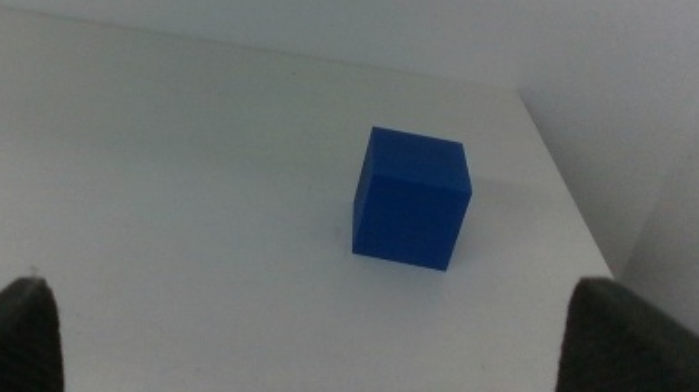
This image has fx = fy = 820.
1. Compared with the jaws, is the blue cube on the left or the right?
right
2. What is the projected distance from the fingertips to the blue cube along the approach direction? (Unit: centimetres)
25.9
